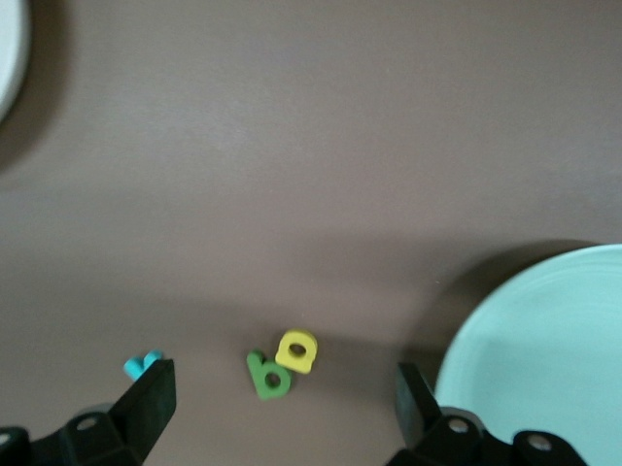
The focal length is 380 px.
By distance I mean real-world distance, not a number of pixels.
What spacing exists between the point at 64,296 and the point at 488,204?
11.14 inches

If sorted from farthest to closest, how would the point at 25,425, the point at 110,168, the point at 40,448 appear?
the point at 25,425 → the point at 110,168 → the point at 40,448

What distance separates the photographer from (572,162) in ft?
0.717

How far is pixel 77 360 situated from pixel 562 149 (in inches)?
13.44

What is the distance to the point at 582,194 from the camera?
0.220 m

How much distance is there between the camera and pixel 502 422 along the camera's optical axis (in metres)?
0.228

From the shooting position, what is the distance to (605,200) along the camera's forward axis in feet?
0.718

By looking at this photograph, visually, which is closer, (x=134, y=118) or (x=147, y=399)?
(x=147, y=399)

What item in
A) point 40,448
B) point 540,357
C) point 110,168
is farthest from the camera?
point 110,168

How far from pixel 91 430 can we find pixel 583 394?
25.6 centimetres

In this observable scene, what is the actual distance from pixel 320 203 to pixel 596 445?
222mm

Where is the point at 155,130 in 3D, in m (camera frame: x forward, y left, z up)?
(0.237, 0.100, 0.066)

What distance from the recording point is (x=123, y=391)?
258 millimetres

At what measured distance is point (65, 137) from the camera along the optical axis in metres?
0.243

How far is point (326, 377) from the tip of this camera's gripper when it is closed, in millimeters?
90

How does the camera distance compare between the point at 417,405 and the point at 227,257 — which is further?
the point at 227,257

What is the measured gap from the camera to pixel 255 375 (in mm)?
242

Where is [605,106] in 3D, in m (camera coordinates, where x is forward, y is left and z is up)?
(0.214, -0.168, 0.074)

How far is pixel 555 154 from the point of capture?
0.219 meters

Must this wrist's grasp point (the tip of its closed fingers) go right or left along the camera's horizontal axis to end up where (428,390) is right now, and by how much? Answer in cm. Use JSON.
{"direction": "right", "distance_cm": 4.9}

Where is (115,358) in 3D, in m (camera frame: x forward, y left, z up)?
(0.256, 0.136, -0.085)

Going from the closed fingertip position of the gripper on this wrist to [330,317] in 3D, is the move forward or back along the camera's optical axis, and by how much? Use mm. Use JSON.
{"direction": "forward", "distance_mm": 77}

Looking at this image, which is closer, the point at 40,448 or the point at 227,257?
the point at 40,448

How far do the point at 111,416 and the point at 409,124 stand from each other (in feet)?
0.665

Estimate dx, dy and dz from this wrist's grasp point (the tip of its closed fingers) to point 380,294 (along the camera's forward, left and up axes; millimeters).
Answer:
(72, -53, 22)

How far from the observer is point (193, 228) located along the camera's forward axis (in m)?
0.242

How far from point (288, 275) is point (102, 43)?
0.615 feet
